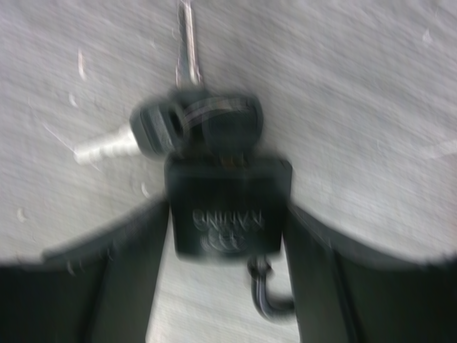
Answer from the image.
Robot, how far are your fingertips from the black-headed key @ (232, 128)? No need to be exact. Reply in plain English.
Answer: The fingertips are 5 centimetres from the black-headed key @ (232, 128).
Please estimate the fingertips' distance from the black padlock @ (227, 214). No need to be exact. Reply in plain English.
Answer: The gap is 3 centimetres.
